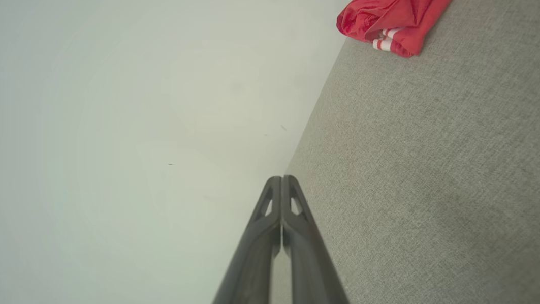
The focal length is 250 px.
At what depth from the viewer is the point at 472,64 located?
0.16m

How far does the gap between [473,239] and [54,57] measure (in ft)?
2.10

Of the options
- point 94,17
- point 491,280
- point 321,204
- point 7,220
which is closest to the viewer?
point 491,280

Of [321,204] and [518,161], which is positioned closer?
[518,161]

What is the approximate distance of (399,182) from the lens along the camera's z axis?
191 mm

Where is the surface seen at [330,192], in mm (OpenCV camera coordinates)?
(74, 49, 299)

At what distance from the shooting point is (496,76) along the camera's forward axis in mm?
144

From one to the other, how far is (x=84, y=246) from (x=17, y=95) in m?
0.36

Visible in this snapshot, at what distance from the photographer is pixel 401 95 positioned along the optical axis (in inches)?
9.01

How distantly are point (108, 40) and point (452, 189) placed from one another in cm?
56.3

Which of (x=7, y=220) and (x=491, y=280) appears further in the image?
(x=7, y=220)

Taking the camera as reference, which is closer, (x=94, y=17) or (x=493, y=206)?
(x=493, y=206)

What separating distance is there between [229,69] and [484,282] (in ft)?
1.71

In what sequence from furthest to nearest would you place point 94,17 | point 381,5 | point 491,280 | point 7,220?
point 7,220 → point 94,17 → point 381,5 → point 491,280

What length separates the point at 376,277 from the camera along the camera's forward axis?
17.9cm

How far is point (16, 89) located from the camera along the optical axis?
0.48 m

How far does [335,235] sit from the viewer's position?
10.04 inches

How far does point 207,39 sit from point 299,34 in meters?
0.19

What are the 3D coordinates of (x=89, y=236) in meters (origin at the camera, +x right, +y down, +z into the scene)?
(-0.435, 0.204, 0.613)

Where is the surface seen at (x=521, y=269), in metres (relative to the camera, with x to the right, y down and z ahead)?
(0.119, 0.055, 0.101)

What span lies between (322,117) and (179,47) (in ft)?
0.98

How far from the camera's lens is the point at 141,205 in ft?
1.96

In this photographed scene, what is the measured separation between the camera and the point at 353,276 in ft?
0.67
